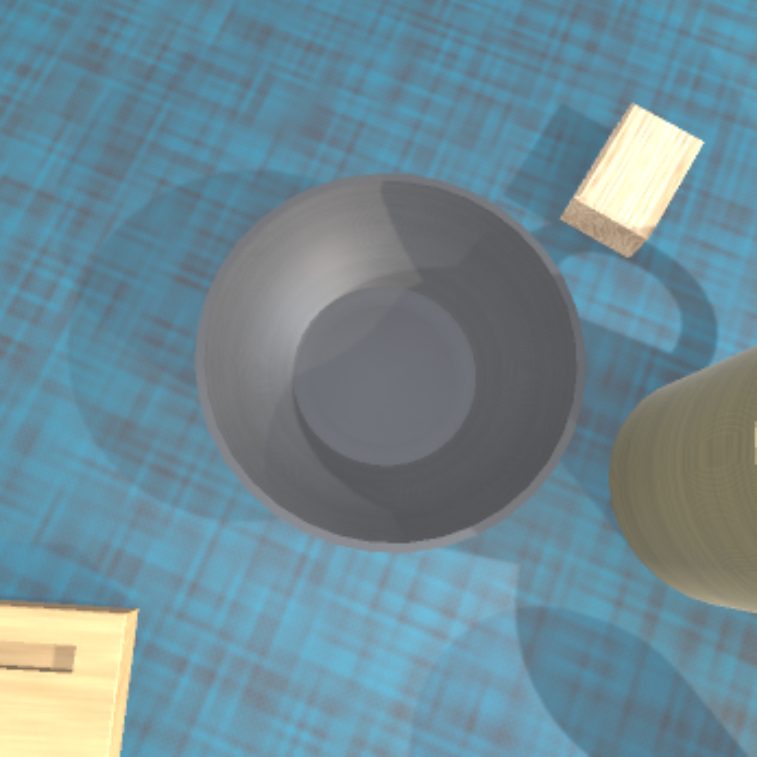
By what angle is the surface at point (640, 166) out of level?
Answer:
0 degrees
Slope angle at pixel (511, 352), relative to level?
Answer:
46 degrees
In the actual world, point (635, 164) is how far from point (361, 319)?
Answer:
12.1 centimetres
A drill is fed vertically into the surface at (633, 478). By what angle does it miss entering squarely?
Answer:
90 degrees
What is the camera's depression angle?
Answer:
78 degrees
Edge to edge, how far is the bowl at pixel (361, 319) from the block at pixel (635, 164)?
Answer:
3.7 centimetres
